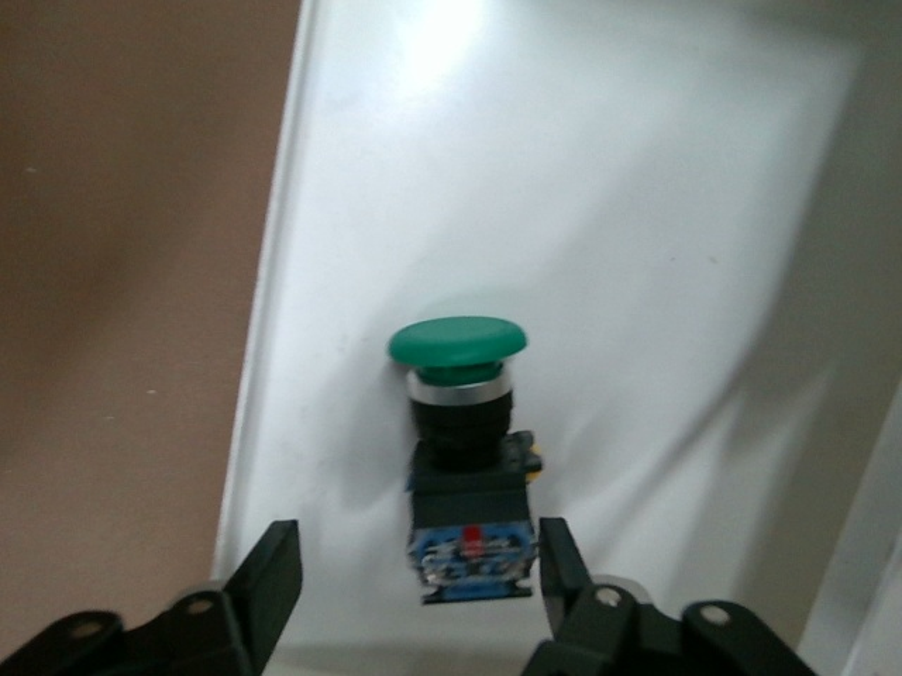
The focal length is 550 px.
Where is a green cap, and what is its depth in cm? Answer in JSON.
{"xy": [453, 351], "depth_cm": 16.8}
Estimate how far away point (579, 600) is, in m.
0.111
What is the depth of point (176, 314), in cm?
21.7
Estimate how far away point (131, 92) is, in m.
0.201
